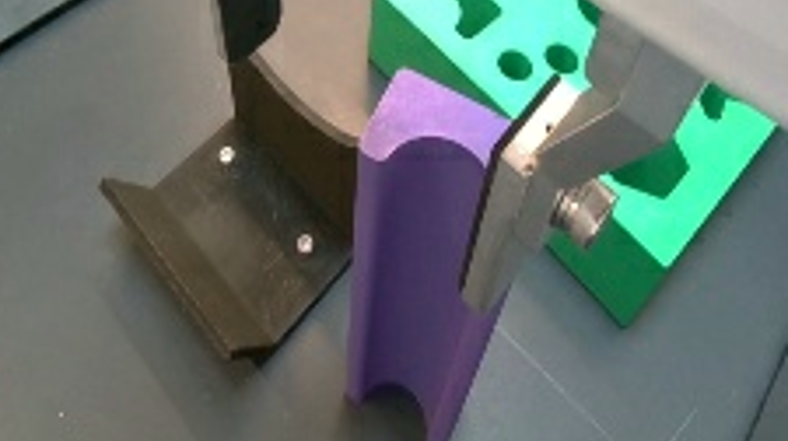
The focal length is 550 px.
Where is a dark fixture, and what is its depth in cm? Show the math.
Location: (225, 236)
Opposite edges: (200, 148), (326, 289)
Size in the image = sqrt((326 - 200)**2 + (289 - 148)**2) = 189 px
Real size ~ 11.7 cm
Depth = focal length * real size / size in the image = 550 * 11.7 / 189 = 34.0 cm
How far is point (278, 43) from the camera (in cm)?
42.6
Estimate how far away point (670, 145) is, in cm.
32.4
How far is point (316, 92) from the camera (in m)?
0.40
